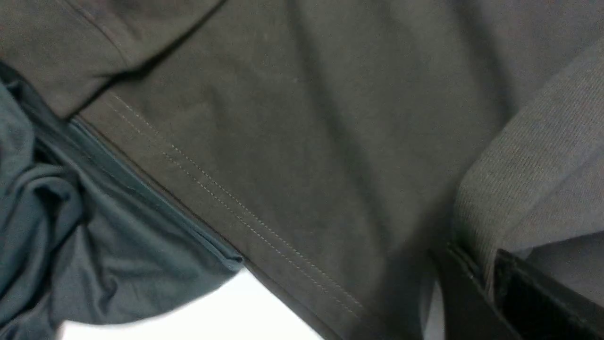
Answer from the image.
The camera sees the spot at x=60, y=253 at a depth of 248 mm.
The camera sees the spot at x=165, y=97 at a depth of 256 mm.
The camera sees the spot at x=43, y=17 at a depth of 265 mm.
The camera sees the spot at x=415, y=197 at a depth of 237 mm.
The camera sees the spot at x=397, y=280 at a depth of 240 mm.
